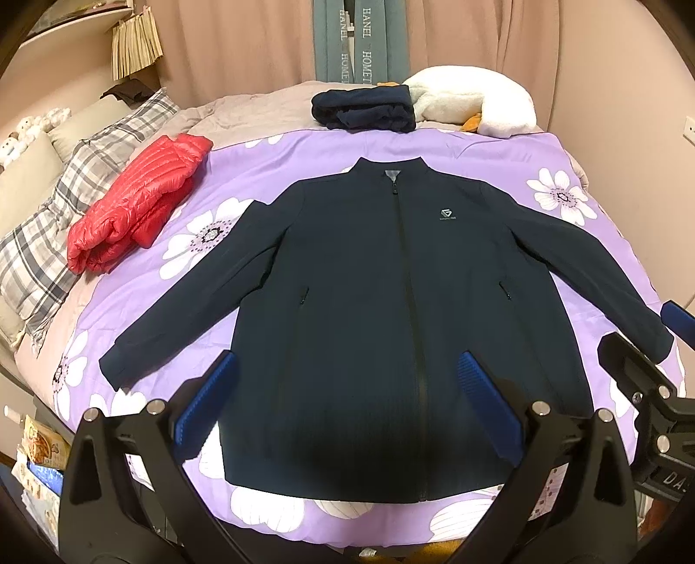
[INFO] distance camera to the point at column 525, row 295: 36 centimetres
[INFO] the point at column 265, row 459 z-depth: 24 centimetres
[INFO] camera-to-point at column 316, row 49 distance: 96 centimetres
[INFO] the point at column 243, row 212 z distance from camera: 54 centimetres
